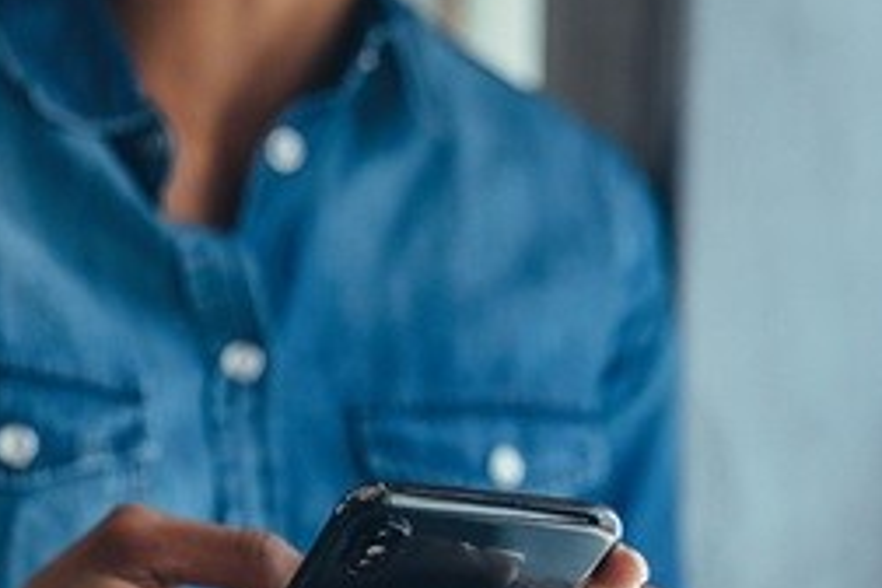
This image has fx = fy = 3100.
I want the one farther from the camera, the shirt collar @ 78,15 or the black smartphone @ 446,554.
the shirt collar
